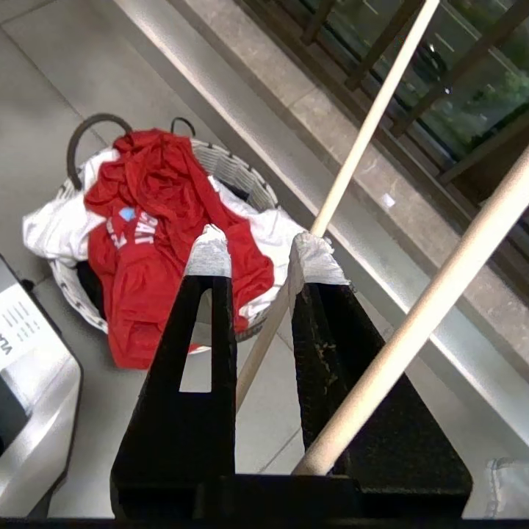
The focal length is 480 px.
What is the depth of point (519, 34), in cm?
69.8
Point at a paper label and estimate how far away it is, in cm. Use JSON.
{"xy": [6, 324], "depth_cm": 73.4}
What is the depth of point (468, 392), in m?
1.08
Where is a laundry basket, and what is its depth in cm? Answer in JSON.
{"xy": [222, 164], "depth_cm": 82.9}
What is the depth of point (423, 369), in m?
1.12
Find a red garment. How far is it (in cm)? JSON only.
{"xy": [153, 182], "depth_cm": 71.7}
